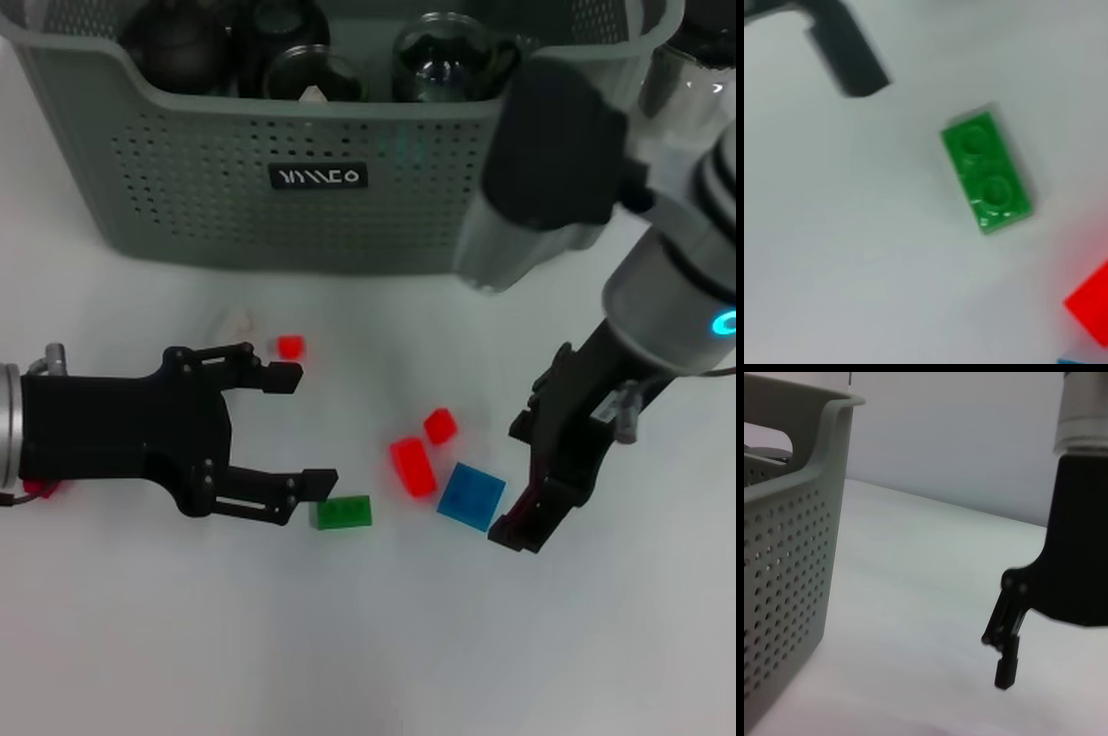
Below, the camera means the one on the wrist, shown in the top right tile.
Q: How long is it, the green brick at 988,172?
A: 3.3 centimetres.
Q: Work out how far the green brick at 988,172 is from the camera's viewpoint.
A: 24.3 centimetres.
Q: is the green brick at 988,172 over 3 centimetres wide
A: No.
